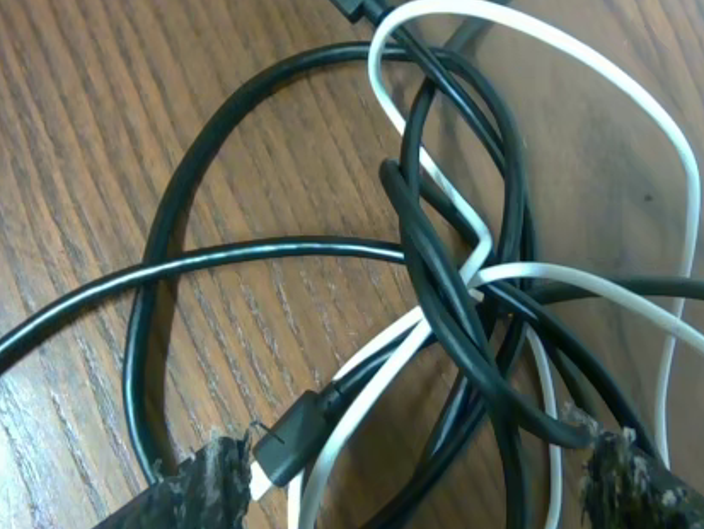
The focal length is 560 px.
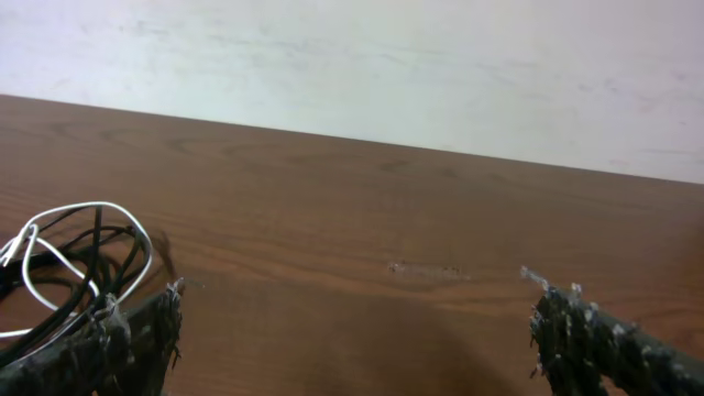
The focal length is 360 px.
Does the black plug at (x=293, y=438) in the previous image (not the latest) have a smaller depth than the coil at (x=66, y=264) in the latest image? Yes.
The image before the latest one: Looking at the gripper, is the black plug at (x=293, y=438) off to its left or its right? Left.
